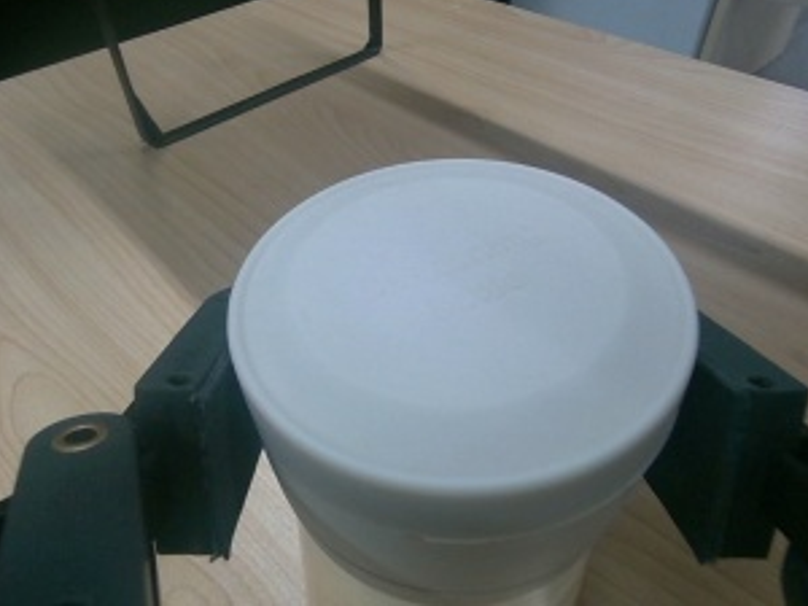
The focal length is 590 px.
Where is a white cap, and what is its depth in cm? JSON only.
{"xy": [464, 316], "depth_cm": 8.2}
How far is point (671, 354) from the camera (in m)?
0.076
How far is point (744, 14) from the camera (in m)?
1.507
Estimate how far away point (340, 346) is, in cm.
8.0
